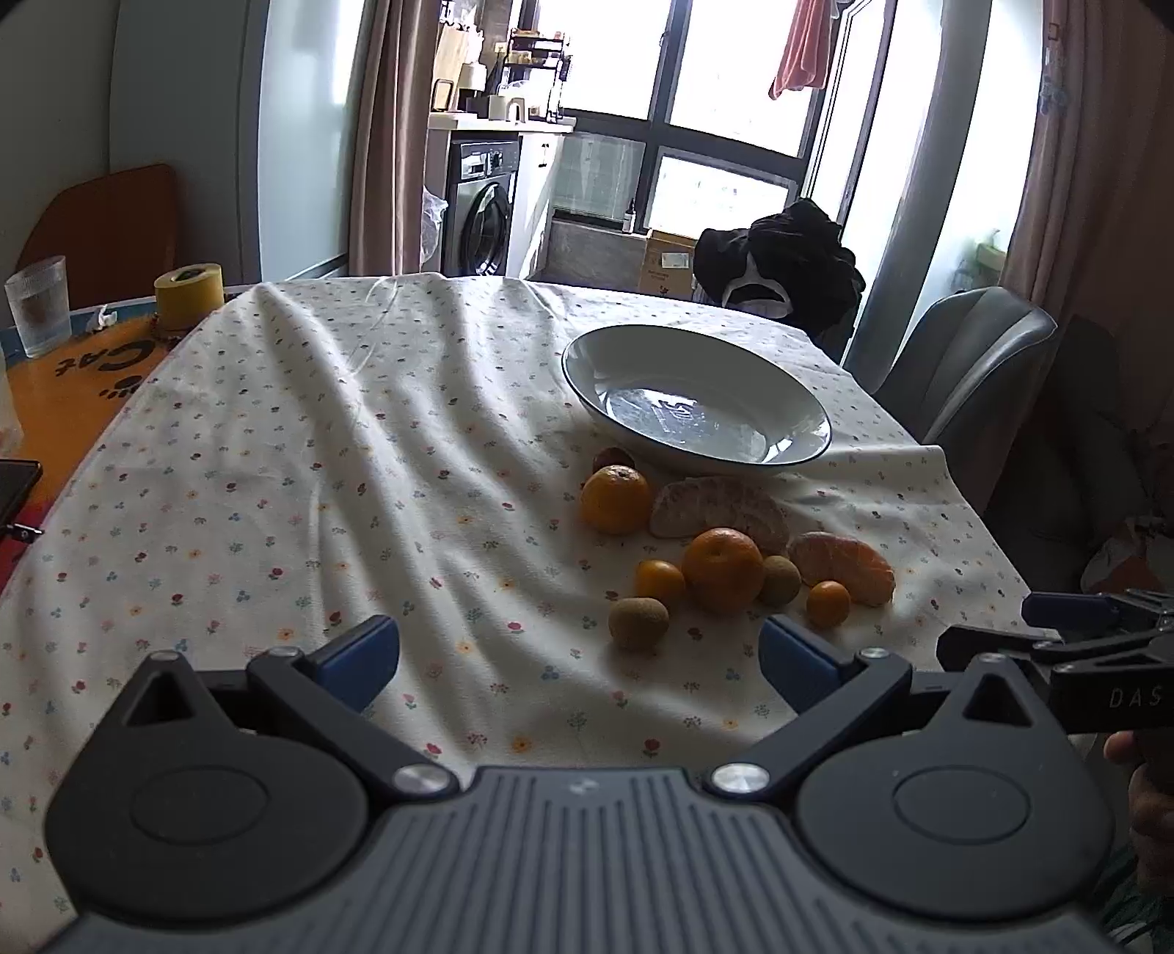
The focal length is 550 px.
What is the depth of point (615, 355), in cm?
43.7
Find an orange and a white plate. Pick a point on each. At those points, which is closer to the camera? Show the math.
Orange: pixel (723, 561), depth ≈ 25.7 cm
White plate: pixel (695, 402), depth ≈ 43.7 cm
Comparison: 25.7 < 43.7
Closer: orange
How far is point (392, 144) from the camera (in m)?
1.052
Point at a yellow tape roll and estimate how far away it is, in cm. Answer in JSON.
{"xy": [189, 293], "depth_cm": 42.4}
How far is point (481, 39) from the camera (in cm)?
201.7
